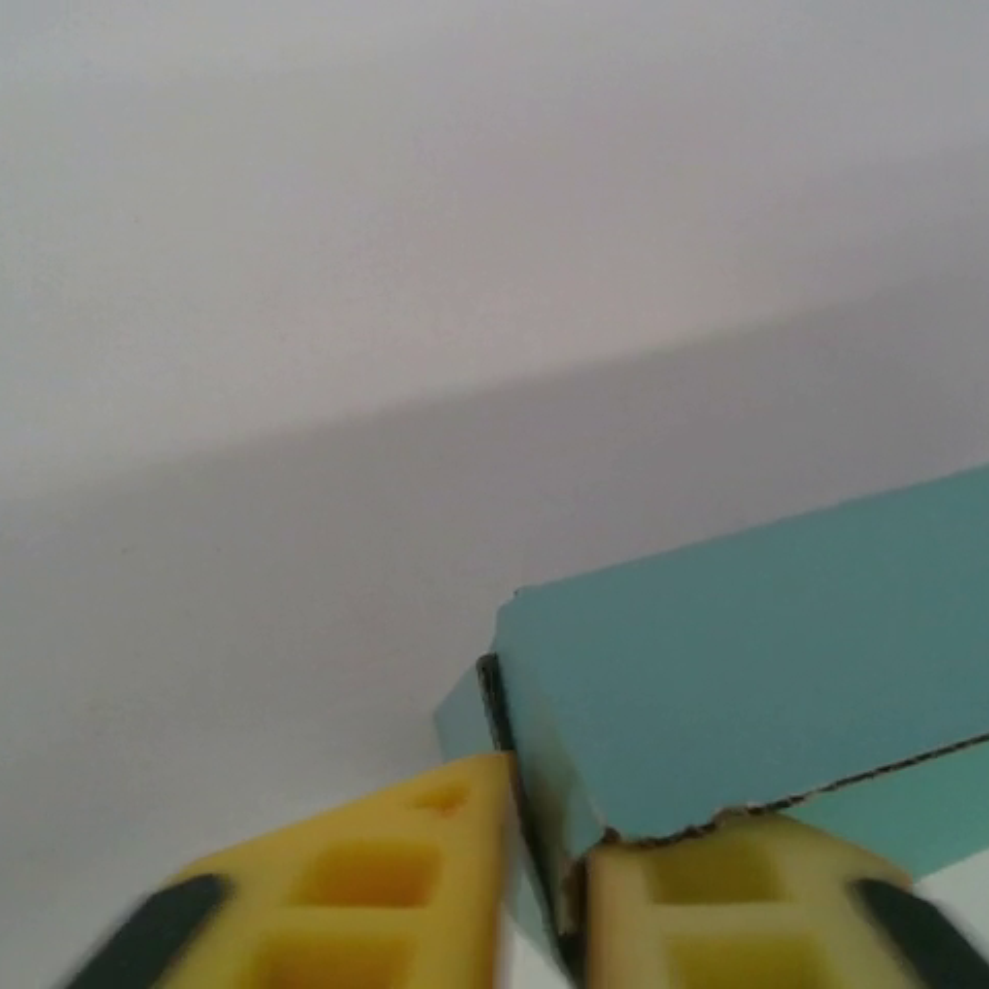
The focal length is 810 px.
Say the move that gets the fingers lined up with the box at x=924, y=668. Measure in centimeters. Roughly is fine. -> right by 4cm and up by 1cm
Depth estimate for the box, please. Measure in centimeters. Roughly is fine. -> 9cm
